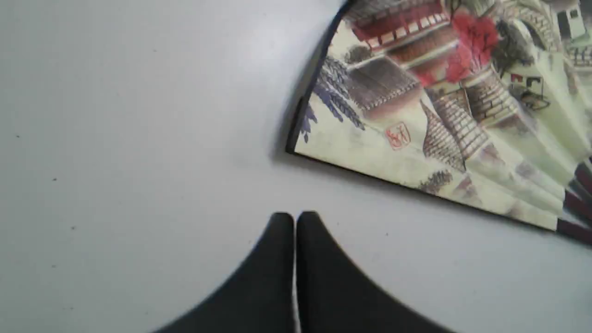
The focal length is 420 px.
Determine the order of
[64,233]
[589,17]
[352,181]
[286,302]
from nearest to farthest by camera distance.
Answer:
1. [286,302]
2. [64,233]
3. [352,181]
4. [589,17]

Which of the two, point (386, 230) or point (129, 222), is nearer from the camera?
point (129, 222)

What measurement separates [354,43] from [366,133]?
53 millimetres

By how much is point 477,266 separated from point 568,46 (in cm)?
17.3

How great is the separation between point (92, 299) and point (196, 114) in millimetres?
94

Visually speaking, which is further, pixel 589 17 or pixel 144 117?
pixel 589 17

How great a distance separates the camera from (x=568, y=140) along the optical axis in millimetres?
294

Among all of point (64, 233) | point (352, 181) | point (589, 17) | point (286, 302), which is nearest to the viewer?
point (286, 302)

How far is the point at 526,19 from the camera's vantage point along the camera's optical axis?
28.0cm

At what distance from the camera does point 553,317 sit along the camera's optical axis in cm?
27.4

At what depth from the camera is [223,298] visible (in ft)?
0.238

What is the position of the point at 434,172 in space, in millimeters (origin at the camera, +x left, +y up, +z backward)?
(-83, -18, -241)

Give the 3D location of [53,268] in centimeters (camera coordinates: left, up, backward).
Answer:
(10.0, -5.3, -17.7)

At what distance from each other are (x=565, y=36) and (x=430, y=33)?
12.0 cm

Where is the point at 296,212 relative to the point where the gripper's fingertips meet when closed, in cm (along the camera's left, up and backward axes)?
(-0.1, -0.8, -9.7)

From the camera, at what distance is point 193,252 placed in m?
0.198

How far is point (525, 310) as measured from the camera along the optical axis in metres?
0.266

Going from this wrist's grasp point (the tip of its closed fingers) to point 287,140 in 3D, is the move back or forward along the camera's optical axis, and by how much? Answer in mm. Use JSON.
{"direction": "forward", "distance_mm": 90}

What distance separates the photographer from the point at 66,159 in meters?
0.183

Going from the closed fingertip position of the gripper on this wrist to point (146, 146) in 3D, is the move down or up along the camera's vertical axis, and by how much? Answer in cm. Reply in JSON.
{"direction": "up", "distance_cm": 2.7}

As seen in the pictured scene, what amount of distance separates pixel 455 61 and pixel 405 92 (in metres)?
0.045

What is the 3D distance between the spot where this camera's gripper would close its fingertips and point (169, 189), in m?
0.096

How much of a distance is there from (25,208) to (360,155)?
0.157 metres

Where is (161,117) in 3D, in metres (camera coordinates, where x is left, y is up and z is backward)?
(0.062, 0.012, -0.199)

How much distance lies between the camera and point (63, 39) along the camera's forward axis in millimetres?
188

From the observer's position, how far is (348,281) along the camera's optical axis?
0.259 ft

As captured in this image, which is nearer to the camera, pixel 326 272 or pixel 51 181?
pixel 326 272
